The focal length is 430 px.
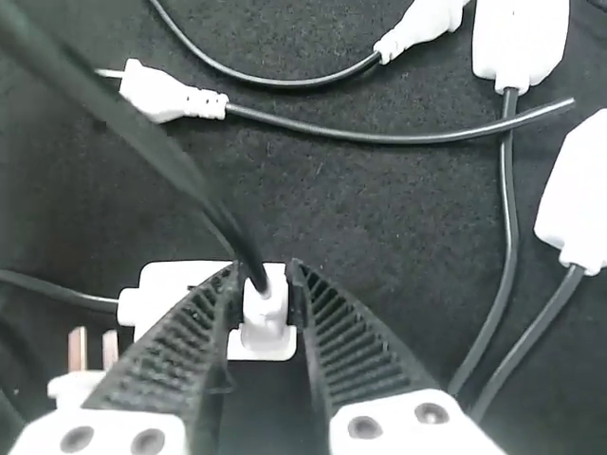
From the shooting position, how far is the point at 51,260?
0.507 ft

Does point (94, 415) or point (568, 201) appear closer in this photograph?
point (94, 415)

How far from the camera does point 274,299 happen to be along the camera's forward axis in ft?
0.391

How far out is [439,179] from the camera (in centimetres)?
16.3

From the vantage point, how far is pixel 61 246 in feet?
0.511

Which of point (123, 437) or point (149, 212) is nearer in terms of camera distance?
point (123, 437)

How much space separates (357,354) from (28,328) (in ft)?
0.388

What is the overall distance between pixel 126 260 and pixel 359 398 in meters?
0.105

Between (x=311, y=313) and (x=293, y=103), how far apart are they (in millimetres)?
95

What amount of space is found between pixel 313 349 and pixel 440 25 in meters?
0.143

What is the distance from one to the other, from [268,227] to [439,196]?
0.212 ft

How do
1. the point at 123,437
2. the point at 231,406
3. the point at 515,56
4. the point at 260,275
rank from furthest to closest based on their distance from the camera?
the point at 515,56 > the point at 231,406 > the point at 260,275 > the point at 123,437

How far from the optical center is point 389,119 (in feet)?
0.557

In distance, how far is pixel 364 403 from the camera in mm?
79

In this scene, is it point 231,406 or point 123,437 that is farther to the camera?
point 231,406

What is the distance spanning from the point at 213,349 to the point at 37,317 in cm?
9.0

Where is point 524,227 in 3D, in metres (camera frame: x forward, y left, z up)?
(0.158, -0.083, -0.003)

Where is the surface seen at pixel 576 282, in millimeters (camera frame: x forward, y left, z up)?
(141, -91, -20)

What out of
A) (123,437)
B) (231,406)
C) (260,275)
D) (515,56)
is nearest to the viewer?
(123,437)

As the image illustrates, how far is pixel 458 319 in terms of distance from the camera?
0.488 feet

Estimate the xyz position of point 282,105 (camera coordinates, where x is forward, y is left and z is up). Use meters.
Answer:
(0.172, 0.006, 0.046)

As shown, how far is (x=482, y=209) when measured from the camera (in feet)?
0.523

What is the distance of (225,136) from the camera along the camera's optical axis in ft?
0.550
